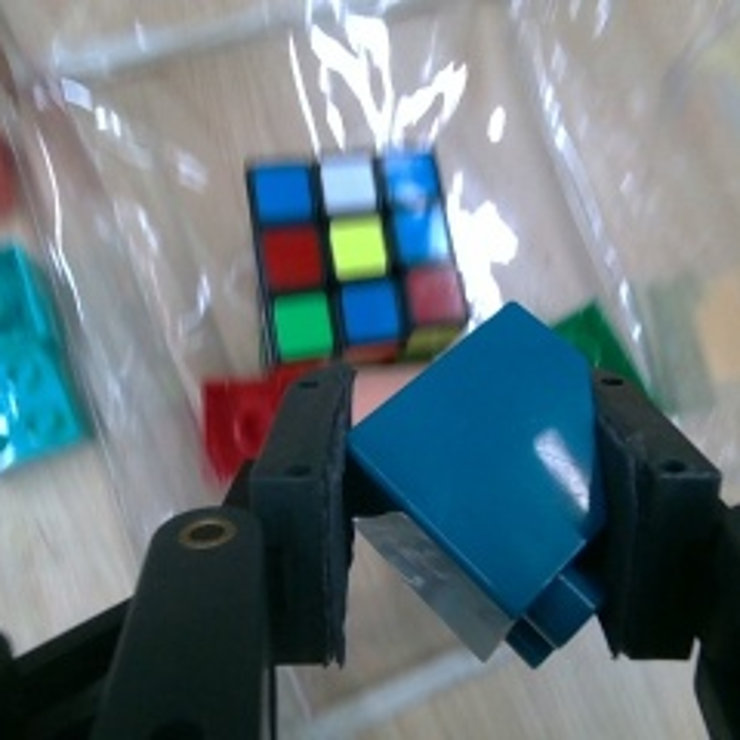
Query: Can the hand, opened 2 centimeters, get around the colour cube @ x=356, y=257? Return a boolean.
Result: False
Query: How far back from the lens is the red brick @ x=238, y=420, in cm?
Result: 20.6 centimeters.
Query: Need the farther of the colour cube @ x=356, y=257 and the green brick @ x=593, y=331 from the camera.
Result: The green brick.
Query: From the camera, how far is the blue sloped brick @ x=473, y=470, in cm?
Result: 8.5 centimeters.
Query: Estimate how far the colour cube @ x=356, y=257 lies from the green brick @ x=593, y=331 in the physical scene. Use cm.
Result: 9.5 centimeters.
